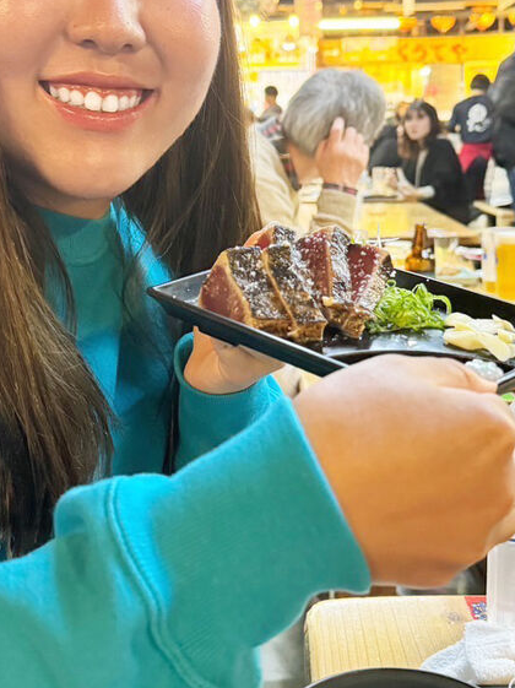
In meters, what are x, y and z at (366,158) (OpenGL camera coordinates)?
(0.45, 0.78, -4.12)

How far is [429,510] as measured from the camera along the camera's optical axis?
697 millimetres

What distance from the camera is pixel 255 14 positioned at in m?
16.1

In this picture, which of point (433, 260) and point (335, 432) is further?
point (433, 260)

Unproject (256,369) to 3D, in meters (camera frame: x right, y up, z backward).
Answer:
(0.00, -0.03, -1.33)

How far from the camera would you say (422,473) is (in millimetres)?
688

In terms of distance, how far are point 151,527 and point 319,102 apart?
11.7 feet

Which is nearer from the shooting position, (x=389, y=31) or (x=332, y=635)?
(x=332, y=635)

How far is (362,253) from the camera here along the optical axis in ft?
6.24

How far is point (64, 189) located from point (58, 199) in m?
0.09

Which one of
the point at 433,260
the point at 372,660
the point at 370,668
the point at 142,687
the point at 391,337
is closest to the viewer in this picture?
the point at 142,687

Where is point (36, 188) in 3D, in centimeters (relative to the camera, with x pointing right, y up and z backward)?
(-26, 19, -116)

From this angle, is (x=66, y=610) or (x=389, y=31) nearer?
(x=66, y=610)

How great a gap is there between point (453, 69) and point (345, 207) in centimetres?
1613

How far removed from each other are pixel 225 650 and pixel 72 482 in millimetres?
505

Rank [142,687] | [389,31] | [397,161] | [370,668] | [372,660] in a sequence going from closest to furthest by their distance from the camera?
[142,687] < [370,668] < [372,660] < [397,161] < [389,31]

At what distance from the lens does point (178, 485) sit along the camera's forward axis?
0.66 metres

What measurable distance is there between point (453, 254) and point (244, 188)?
4068 mm

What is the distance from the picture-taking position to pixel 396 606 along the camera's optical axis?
1448mm

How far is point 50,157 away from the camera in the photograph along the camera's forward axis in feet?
3.48

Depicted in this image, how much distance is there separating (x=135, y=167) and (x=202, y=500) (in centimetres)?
57

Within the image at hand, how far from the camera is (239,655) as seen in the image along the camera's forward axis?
25.1 inches

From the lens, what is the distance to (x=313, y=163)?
411 cm
